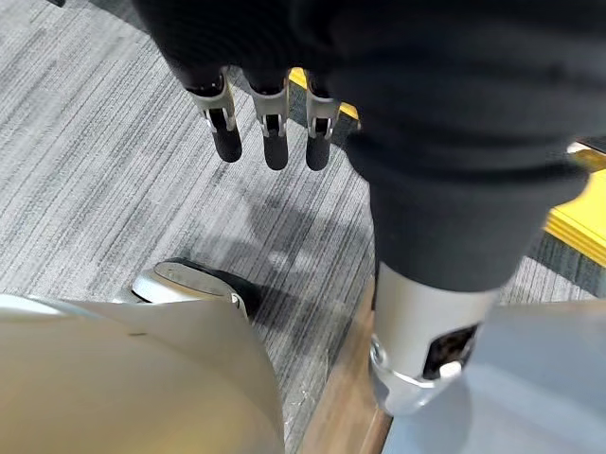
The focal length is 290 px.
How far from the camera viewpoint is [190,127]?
589 mm

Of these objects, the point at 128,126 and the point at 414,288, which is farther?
the point at 128,126

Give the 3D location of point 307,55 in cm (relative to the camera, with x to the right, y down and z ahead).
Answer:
(-0.1, -3.9, 6.1)

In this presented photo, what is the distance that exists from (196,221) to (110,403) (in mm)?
482

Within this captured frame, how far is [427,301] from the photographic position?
6.9 cm

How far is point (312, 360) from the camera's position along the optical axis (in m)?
0.540

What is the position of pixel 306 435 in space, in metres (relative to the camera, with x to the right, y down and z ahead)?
(-0.009, 0.359, 0.516)

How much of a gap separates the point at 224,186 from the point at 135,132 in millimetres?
211

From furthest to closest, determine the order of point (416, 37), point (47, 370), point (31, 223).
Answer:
point (31, 223), point (47, 370), point (416, 37)

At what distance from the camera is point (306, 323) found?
1.801 ft

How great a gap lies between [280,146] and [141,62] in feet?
2.029

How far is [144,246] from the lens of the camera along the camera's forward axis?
21.49 inches

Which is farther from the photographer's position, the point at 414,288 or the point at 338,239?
the point at 338,239

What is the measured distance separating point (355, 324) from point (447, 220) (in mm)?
534

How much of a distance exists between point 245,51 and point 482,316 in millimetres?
88

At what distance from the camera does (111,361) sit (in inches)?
5.06

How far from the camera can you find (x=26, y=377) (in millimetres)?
99

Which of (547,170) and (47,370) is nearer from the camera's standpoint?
(547,170)

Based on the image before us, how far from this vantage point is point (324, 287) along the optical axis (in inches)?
21.88

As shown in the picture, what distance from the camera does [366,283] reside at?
1.875 feet

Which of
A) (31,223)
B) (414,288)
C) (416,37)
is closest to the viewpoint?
(416,37)

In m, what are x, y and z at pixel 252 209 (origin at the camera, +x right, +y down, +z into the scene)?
(-0.117, -0.053, 0.569)

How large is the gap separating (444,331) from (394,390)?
0.040 m
